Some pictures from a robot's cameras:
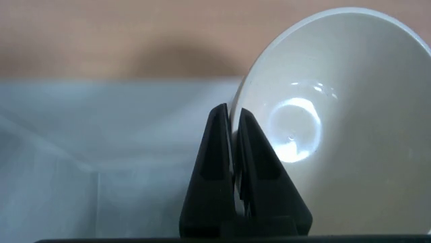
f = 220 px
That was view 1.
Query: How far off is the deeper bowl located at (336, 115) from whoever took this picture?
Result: ~159 mm
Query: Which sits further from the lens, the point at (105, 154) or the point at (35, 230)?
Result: the point at (105, 154)
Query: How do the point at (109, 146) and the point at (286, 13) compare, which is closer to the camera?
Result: the point at (286, 13)
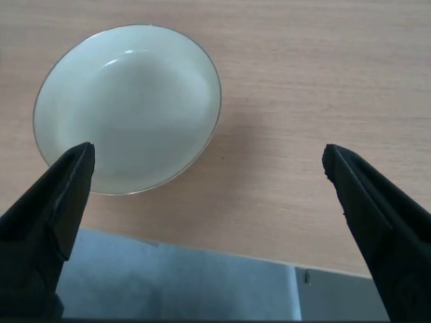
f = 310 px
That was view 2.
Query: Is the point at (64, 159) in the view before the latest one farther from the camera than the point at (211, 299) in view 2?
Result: no
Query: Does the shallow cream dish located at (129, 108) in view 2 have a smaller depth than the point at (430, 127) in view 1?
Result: no
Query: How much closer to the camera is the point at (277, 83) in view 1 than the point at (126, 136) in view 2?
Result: 92 mm
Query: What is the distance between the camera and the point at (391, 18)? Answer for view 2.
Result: ~280 mm
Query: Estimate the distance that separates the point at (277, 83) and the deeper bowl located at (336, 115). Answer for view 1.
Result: ~55 mm
